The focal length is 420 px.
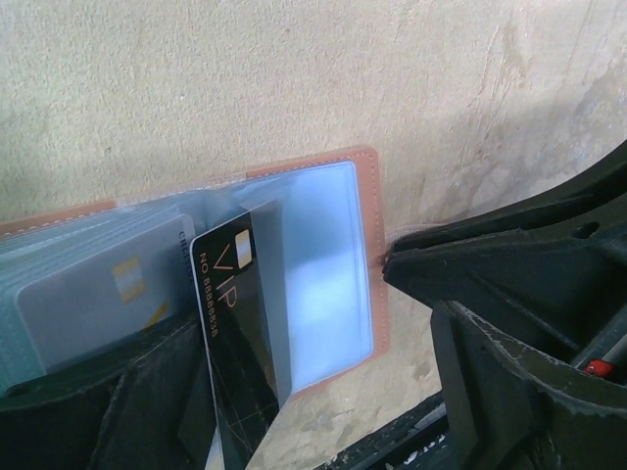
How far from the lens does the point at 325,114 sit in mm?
165

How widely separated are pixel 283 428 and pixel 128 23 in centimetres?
17.3

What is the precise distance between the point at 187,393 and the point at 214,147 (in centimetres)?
8.0

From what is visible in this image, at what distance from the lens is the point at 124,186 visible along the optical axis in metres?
0.138

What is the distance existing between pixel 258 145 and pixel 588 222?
11.9 centimetres

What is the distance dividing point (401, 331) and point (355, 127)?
0.112 meters

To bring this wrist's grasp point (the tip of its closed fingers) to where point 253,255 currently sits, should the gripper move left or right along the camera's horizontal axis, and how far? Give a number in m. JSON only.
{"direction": "left", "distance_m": 0.027}

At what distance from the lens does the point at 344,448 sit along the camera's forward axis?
22.6 cm

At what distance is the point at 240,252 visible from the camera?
5.37 inches

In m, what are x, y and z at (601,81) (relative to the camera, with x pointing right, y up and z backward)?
(0.185, 0.099, -0.252)

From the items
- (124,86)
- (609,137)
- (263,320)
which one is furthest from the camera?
(609,137)

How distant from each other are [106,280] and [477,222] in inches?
5.44

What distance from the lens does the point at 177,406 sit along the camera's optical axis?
102 millimetres

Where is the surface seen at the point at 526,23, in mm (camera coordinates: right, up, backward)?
(109, 108, -205)

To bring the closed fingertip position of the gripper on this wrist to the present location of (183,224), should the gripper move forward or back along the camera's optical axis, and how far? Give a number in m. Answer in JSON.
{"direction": "back", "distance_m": 0.018}

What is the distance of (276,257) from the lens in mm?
161

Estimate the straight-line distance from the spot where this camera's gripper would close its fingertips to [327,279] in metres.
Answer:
0.035

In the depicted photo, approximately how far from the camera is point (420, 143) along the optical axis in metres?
0.193

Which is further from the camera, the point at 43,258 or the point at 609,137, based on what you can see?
the point at 609,137

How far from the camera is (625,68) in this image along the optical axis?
26.2 centimetres

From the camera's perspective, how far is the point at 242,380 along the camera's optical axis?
0.467 ft

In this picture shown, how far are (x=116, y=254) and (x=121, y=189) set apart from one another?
0.030m

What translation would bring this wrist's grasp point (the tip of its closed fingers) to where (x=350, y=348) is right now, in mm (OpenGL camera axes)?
(11, -29, -55)

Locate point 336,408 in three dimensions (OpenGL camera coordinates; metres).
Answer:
(0.012, -0.089, -0.214)

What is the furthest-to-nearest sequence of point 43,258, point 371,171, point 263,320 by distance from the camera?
point 371,171
point 263,320
point 43,258

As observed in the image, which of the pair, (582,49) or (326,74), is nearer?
(326,74)
